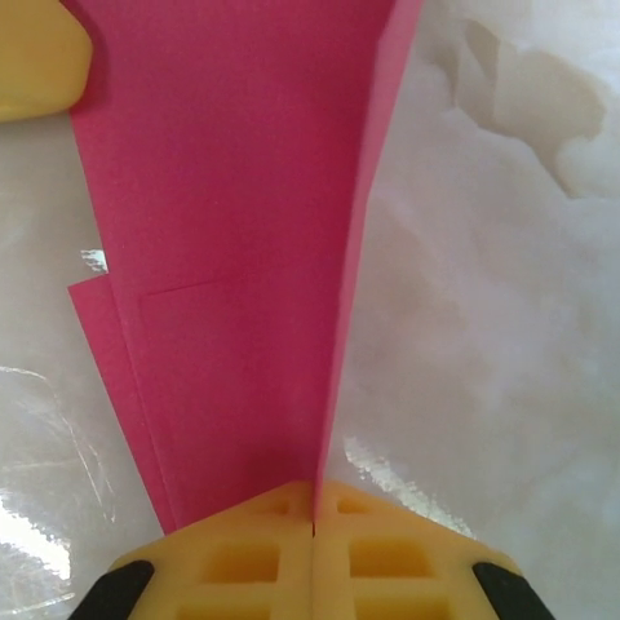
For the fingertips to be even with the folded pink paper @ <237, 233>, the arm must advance 3.0 cm.
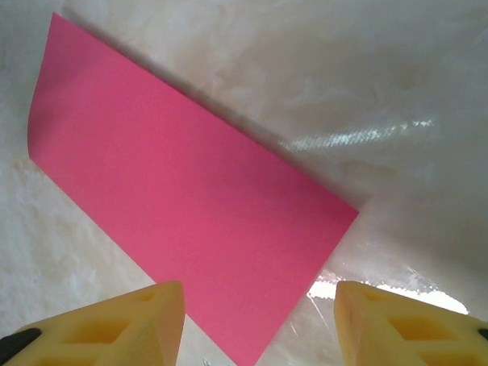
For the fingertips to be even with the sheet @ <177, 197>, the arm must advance 6.8 cm.
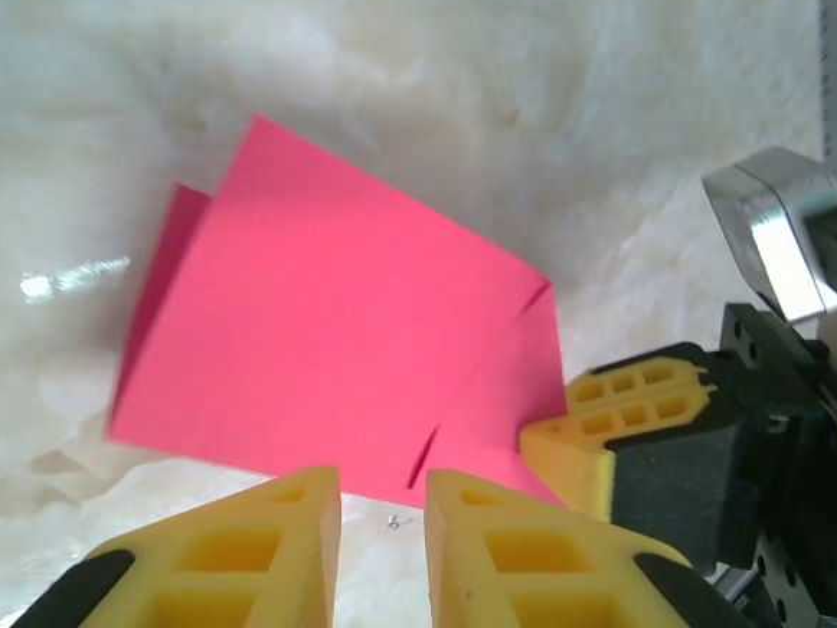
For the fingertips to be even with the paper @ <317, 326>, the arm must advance 6.1 cm.
